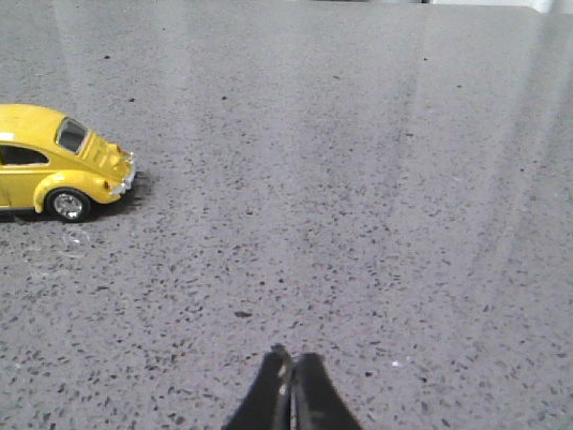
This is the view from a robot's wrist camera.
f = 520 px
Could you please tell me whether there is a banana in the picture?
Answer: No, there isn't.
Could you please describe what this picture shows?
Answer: A yellow toy car sits at the left on a speckled grey surface, with the dark tip of what looks like a gripper at the bottom edge.
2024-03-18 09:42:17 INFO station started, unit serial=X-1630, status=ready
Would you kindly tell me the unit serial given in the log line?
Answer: X-1630
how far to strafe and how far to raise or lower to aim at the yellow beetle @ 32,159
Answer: Left: 10.8cm, up: 2.7cm.
